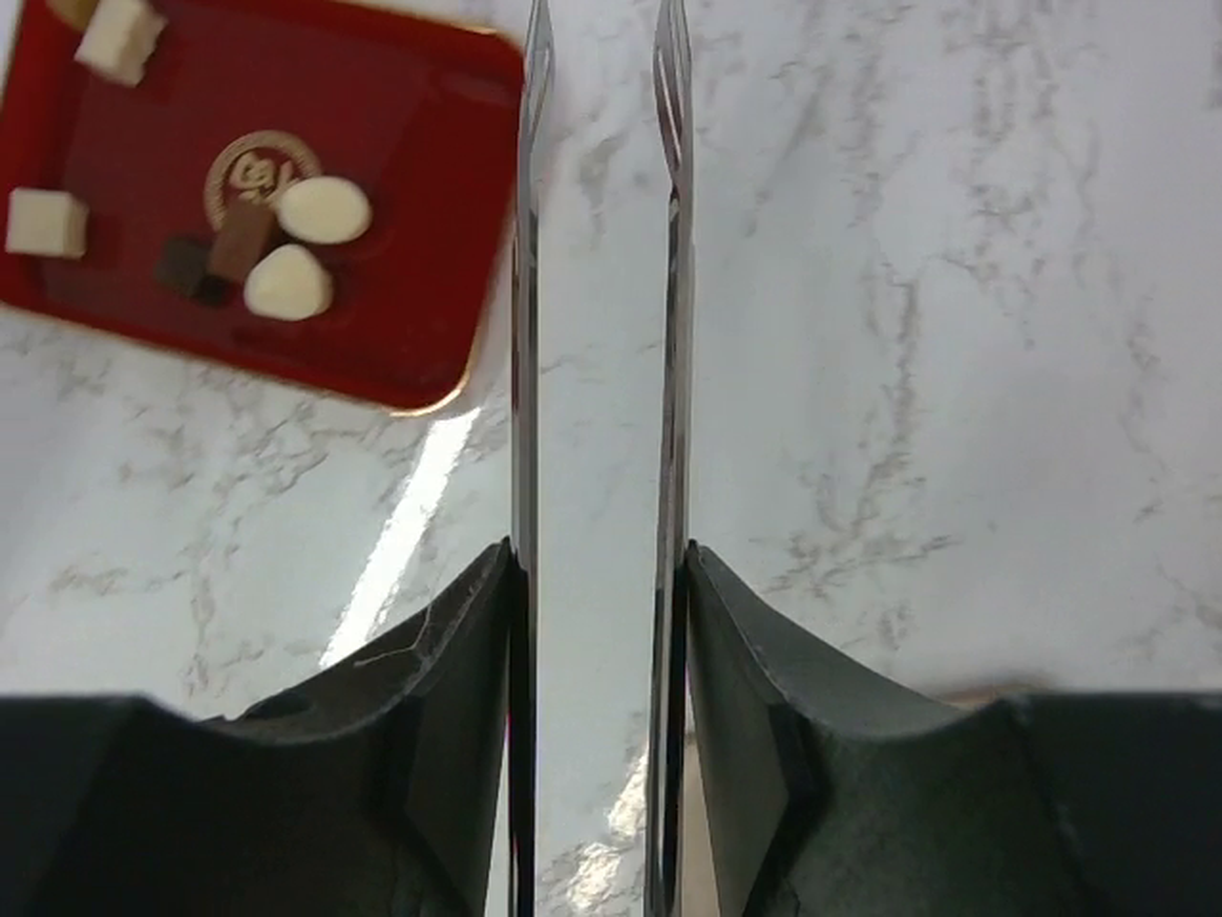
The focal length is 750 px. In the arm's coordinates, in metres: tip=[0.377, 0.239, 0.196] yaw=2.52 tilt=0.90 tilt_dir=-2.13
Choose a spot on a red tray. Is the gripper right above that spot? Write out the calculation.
Red tray: pixel (260, 94)
Going straight down, the gripper lands at: (634, 521)
Gap right in the image ≈ -0.169 m
Gap up in the image ≈ 0.195 m
Image right, in the arm's axes = (cos(yaw), sin(yaw)) = (cos(2.52), sin(2.52)) = (-0.813, 0.582)
Image up, in the arm's axes = (-sin(yaw), cos(yaw)) = (-0.582, -0.813)
Move = gap right · image right + gap up · image up = -0.169 · (-0.813, 0.582) + 0.195 · (-0.582, -0.813) = (0.024, -0.257) m
Goal = tip + move = (0.377, 0.239) + (0.024, -0.257) = (0.401, -0.018) m
Distance to move = √(0.024² + (-0.257)²) = 0.258 m
Lined up (within 0.02 m)? 0.258 ≥ 0.02, so no
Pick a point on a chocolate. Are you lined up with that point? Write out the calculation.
Chocolate: pixel (249, 230)
Going straight down, the gripper lands at: (634, 521)
Gap right in the image ≈ -0.165 m
Gap up in the image ≈ 0.127 m
Image right, in the arm's axes = (cos(yaw), sin(yaw)) = (cos(2.52), sin(2.52)) = (-0.813, 0.582)
Image up, in the arm's axes = (-sin(yaw), cos(yaw)) = (-0.582, -0.813)
Move = gap right · image right + gap up · image up = -0.165 · (-0.813, 0.582) + 0.127 · (-0.582, -0.813) = (0.060, -0.199) m
Goal = tip + move = (0.377, 0.239) + (0.060, -0.199) = (0.437, 0.040) m
Distance to move = √(0.060² + (-0.199)²) = 0.208 m
Lined up (within 0.02 m)? 0.208 ≥ 0.02, so no
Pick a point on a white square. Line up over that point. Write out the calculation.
White square: pixel (48, 220)
Going straight down, the gripper lands at: (634, 521)
Gap right in the image ≈ -0.257 m
Gap up in the image ≈ 0.134 m
Image right, in the arm's axes = (cos(yaw), sin(yaw)) = (cos(2.52), sin(2.52)) = (-0.813, 0.582)
Image up, in the arm's axes = (-sin(yaw), cos(yaw)) = (-0.582, -0.813)
Move = gap right · image right + gap up · image up = -0.257 · (-0.813, 0.582) + 0.134 · (-0.582, -0.813) = (0.131, -0.259) m
Goal = tip + move = (0.377, 0.239) + (0.131, -0.259) = (0.508, -0.020) m
Distance to move = √(0.131² + (-0.259)²) = 0.290 m
Lined up before moving (within 0.02 m)? 0.290 ≥ 0.02, so no
